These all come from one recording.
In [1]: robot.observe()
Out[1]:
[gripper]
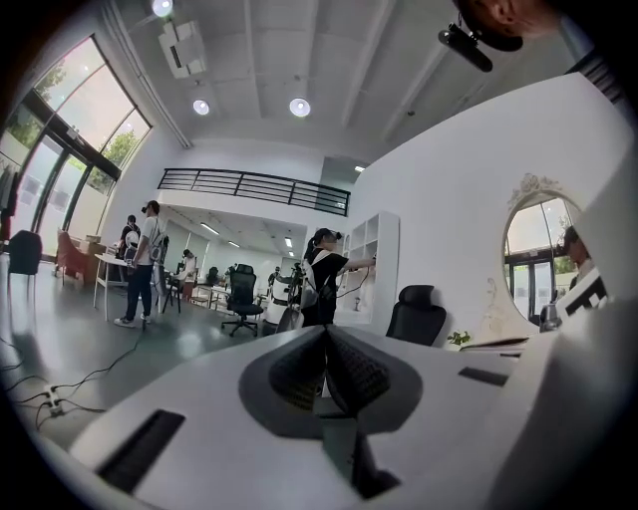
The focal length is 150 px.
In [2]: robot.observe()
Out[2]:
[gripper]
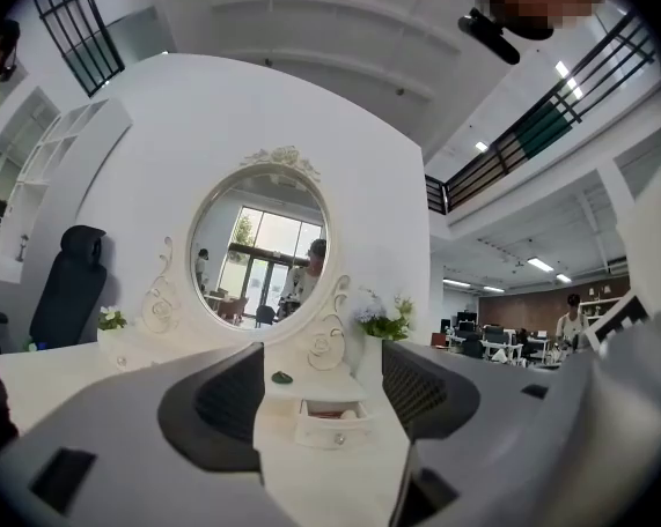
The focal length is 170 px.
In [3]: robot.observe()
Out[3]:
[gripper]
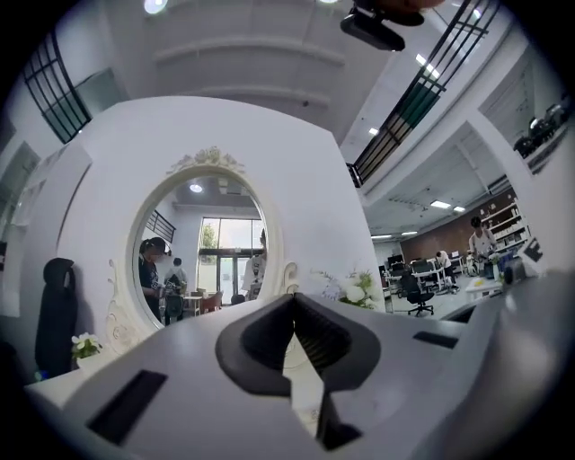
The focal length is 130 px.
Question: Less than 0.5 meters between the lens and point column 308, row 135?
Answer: No

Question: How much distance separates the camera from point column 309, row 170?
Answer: Roughly 0.60 meters

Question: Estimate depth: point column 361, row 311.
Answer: Roughly 0.07 meters

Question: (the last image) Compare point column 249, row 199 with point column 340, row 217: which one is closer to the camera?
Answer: Point column 249, row 199

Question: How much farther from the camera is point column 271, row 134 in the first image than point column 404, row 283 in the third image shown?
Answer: 0.79 meters

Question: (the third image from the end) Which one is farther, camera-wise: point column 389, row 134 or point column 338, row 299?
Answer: Point column 389, row 134

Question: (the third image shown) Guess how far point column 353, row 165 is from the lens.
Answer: Roughly 3.18 meters

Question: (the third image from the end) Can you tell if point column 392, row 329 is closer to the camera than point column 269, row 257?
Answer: Yes

